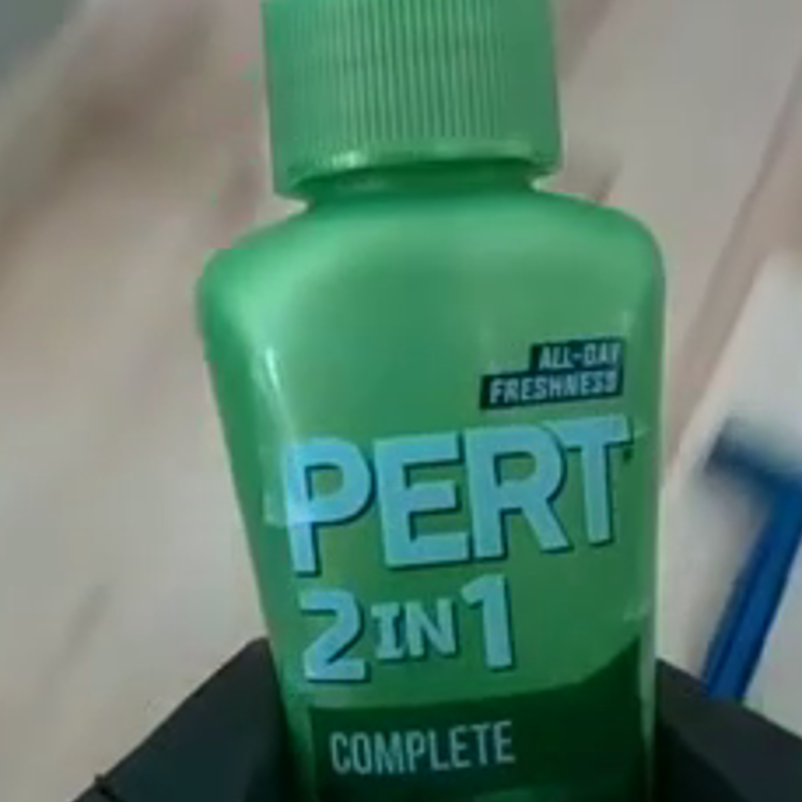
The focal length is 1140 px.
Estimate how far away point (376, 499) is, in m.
0.087
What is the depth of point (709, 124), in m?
0.315
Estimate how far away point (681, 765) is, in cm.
8.5
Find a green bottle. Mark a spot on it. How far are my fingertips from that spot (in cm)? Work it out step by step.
Where the fingertips would meet: pixel (458, 696), depth ≈ 11.0 cm
Green bottle: pixel (432, 316), depth ≈ 8.6 cm
Ahead = object depth - fingertip depth = 8.6 - 11.0 = -2.4 cm
Right of the fingertips ≈ -0.4 cm
Down from the fingertips ≈ -3.3 cm
Straight-line distance = √(ahead² + right² + down²) = √((-2.4)² + (-0.4)² + (-3.3)²) = 4.1 cm
